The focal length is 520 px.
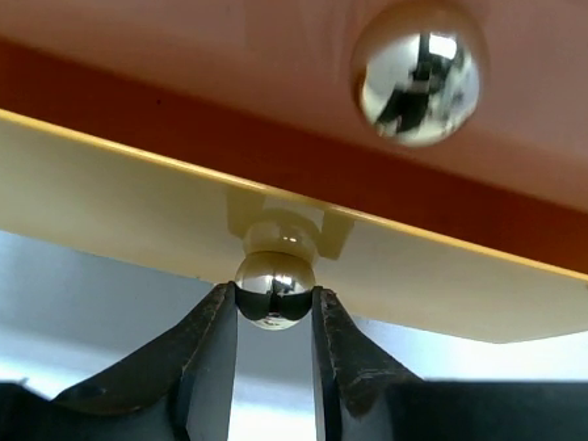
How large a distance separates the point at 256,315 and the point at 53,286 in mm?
161

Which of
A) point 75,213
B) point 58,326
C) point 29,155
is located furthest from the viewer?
point 58,326

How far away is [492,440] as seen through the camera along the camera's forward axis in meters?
0.031

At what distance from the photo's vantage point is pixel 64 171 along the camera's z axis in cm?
12.3

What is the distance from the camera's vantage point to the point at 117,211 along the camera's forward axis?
142 millimetres

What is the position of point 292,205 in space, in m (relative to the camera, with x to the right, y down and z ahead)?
(0.000, -0.003, 0.121)

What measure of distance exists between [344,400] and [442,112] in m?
0.047

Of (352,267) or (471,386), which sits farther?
(352,267)

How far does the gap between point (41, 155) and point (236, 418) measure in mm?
184

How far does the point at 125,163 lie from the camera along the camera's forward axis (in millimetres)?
115

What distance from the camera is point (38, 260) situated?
0.257 m

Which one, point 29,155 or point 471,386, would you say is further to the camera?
point 29,155

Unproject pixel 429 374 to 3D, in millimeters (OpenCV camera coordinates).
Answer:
(80, 90, 298)

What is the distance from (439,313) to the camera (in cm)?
17.9

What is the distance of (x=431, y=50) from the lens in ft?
0.261

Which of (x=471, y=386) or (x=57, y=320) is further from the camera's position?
(x=57, y=320)

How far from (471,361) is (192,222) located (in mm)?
232

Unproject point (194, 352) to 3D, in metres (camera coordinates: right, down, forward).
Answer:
(-0.018, 0.024, 0.094)

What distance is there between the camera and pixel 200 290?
276mm

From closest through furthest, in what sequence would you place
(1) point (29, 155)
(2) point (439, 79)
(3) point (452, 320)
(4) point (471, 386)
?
(4) point (471, 386)
(2) point (439, 79)
(1) point (29, 155)
(3) point (452, 320)

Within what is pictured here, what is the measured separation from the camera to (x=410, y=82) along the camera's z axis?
0.267ft

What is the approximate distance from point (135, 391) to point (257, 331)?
20.7 centimetres

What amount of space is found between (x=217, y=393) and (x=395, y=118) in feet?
0.227
